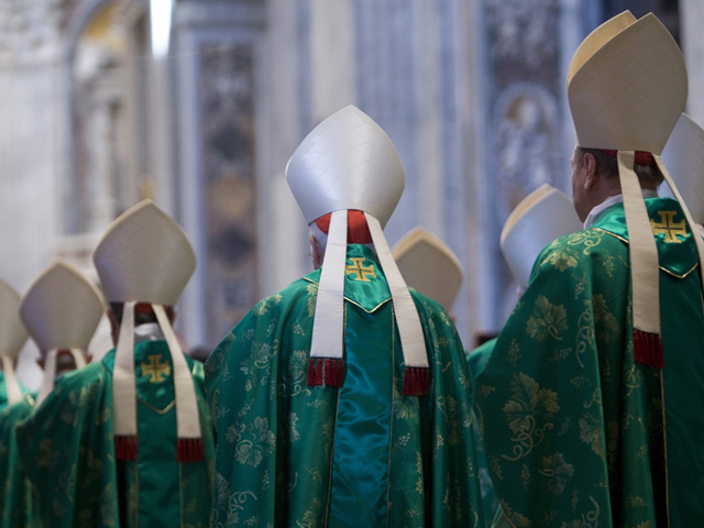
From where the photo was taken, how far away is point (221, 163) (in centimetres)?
1371

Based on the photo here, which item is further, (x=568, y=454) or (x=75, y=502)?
(x=75, y=502)

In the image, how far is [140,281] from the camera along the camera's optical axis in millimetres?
4266

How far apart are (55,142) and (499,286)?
27.0 feet

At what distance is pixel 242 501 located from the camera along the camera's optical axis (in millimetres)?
2903

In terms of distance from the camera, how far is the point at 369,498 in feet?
9.65

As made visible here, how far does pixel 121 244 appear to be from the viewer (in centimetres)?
431

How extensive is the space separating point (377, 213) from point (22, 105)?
40.8 feet

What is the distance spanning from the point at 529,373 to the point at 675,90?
880 mm

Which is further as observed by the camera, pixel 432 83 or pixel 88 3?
pixel 88 3

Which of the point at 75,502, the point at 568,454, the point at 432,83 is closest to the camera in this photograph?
the point at 568,454

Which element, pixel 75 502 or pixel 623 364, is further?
pixel 75 502

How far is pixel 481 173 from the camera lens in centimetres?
874

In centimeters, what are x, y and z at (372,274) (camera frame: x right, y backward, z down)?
(6, -321, 3)

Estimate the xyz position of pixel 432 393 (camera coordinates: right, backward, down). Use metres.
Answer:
(0.22, -3.08, 0.35)

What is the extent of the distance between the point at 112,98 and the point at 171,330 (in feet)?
40.4

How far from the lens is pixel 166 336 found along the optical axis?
13.7 ft

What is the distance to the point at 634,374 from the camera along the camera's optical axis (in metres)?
2.64

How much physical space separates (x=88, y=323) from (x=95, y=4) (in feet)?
37.5

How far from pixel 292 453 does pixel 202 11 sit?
11191 mm

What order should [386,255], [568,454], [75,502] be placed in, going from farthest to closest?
1. [75,502]
2. [386,255]
3. [568,454]

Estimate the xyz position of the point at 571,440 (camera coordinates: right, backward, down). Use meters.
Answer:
(0.50, -2.60, 0.40)

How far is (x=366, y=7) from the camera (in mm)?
9383
